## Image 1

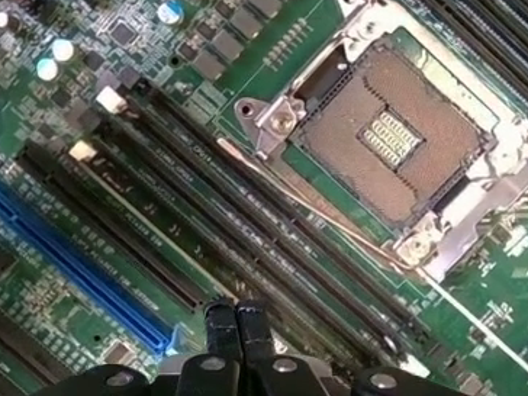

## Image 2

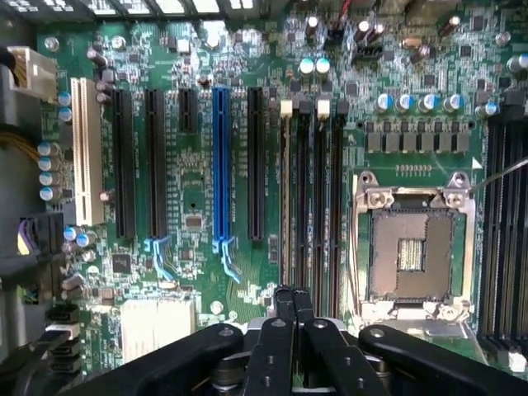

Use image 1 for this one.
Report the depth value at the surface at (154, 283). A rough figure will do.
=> That's 21 centimetres.
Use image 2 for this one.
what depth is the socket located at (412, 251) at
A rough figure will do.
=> It's roughly 20 centimetres from the lens.
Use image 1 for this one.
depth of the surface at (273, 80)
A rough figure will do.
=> Around 21 centimetres.
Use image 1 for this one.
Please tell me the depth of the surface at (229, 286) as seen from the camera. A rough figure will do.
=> It's roughly 23 centimetres from the lens.
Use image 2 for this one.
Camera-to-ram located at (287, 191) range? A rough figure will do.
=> Close to 20 centimetres.
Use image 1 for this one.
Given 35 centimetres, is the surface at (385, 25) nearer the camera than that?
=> yes
